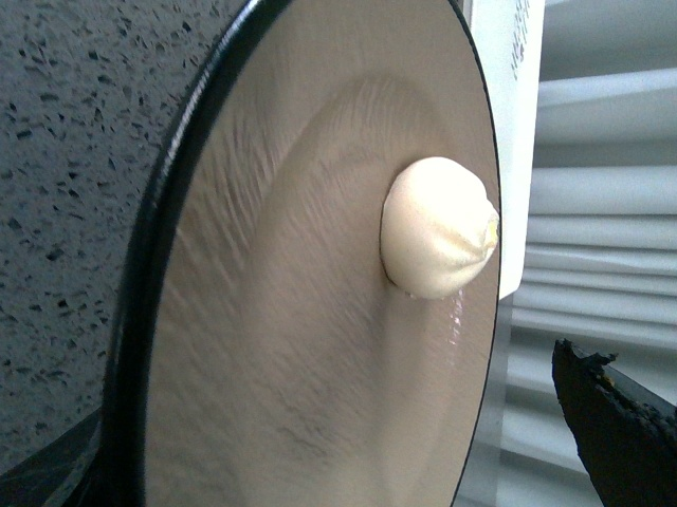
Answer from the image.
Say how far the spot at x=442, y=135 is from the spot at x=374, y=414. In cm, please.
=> ~12.2 cm
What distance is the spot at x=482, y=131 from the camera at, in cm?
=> ~19.5 cm
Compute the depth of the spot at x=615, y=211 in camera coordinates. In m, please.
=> ~0.491 m
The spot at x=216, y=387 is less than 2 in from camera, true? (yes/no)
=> no
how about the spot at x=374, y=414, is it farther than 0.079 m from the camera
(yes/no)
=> yes
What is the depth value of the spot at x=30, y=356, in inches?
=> ~3.5 in
